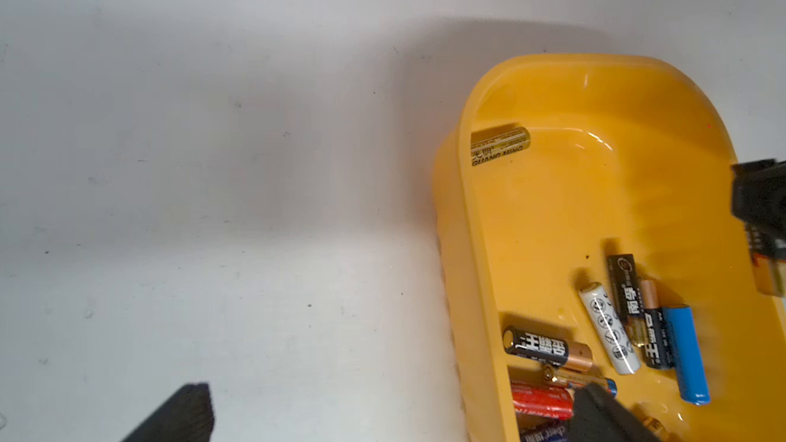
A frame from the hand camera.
How far do I shift left or right to line up with the blue battery near <679, 316>? Tell me briefly. Answer: 0.166 m right, roughly.
Report the distance the blue battery near <679, 316> lies ahead of the fingertips along the gripper's heading. Tell me briefly. Answer: Still 0.108 m.
Is the yellow storage box near <620, 175> on the left or right of the gripper as seen in the photo? Tell me briefly. Answer: right
